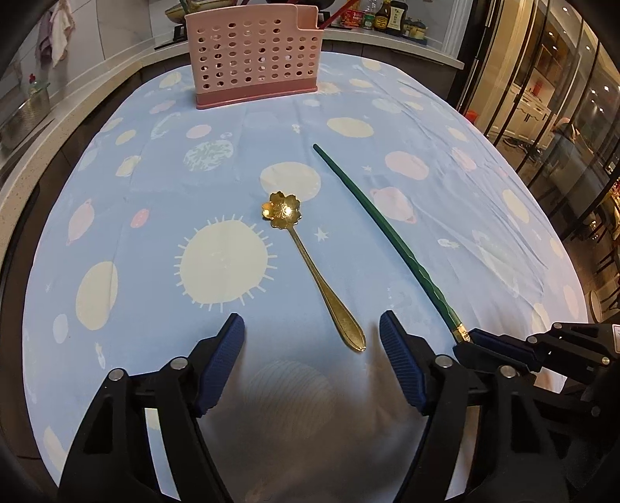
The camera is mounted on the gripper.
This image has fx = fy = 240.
**What distance is the point at (359, 195) from the camera at, in inches?**
approximately 7.3 inches

**please estimate depth for the point at (381, 214)
Measure in inches.**
approximately 7.1 inches

**Depth reading at the point at (185, 83), in inches?**
approximately 12.7 inches

**What is the depth value of the point at (329, 219), in inches?**
approximately 6.8 inches

**The point at (214, 348) to the point at (383, 180), how far, in inches?**
approximately 7.4 inches

